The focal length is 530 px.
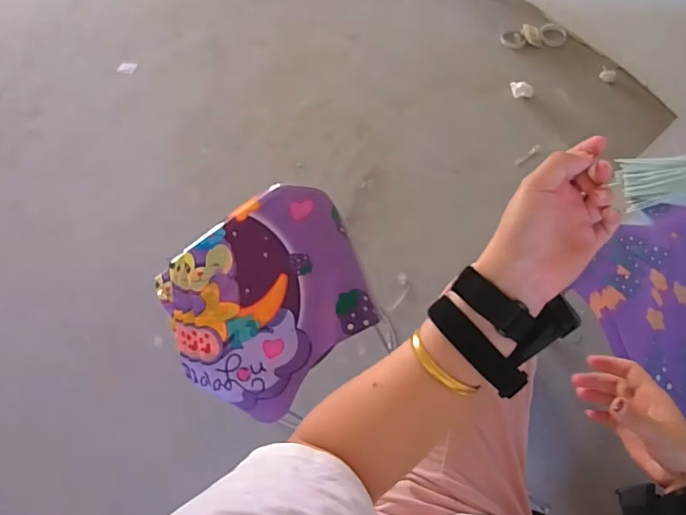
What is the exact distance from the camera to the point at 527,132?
4.447ft

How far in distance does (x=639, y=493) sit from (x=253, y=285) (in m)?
0.614

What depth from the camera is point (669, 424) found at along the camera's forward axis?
38.5 centimetres

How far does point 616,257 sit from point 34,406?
1.473 m

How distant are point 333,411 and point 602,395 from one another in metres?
0.290

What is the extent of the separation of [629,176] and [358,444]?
0.629 meters

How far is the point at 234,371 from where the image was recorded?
0.763 metres

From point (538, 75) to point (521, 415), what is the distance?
113.8cm

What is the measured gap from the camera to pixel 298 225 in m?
0.837

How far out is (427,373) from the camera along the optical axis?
14.78 inches

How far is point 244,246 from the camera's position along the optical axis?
844 mm

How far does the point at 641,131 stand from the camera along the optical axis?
129.1 centimetres

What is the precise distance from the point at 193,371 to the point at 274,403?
0.434 ft

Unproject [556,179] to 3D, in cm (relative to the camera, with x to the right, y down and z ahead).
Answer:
(15.5, -5.3, 35.8)

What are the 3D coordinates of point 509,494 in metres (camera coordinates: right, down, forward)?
(0.183, 0.268, 0.526)

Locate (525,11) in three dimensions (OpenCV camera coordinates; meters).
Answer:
(0.613, -0.790, 1.527)

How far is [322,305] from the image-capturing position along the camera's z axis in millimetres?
776

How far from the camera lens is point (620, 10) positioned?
121.3cm
